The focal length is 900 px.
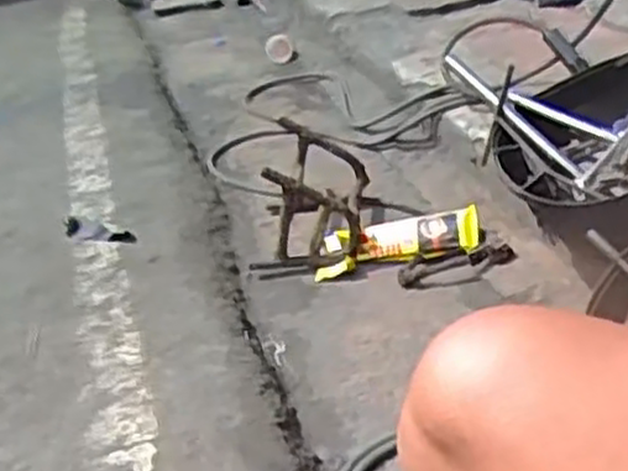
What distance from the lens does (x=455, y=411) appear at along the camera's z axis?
441 mm

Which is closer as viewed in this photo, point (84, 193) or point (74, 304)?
point (74, 304)

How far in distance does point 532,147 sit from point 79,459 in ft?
2.508

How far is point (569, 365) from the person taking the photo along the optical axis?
0.438m

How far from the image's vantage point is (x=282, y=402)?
1276mm

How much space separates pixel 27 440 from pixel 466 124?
995 millimetres

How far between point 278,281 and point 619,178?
0.640 metres

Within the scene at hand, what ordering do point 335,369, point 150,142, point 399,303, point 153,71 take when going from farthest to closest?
point 153,71, point 150,142, point 399,303, point 335,369

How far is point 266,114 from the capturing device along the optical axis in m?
2.413

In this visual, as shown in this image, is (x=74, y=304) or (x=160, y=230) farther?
(x=160, y=230)

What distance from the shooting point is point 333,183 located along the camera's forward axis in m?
1.857

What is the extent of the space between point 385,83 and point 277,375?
122.2cm

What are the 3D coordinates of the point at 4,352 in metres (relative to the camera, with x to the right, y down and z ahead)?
(-0.482, 0.184, 1.453)

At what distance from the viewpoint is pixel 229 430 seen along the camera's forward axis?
1194mm

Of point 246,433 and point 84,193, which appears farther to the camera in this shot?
point 84,193

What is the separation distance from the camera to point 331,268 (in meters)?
1.604

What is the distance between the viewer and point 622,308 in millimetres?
995

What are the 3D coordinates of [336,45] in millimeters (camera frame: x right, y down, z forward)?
(69, -560, 2663)

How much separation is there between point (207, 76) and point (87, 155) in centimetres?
64.5

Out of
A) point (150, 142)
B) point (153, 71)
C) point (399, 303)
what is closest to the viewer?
point (399, 303)

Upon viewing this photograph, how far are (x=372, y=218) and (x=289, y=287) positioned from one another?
207mm

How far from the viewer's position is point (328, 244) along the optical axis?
1.626 m

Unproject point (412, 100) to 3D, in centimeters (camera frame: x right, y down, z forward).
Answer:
(21.6, -29.6, 197.6)
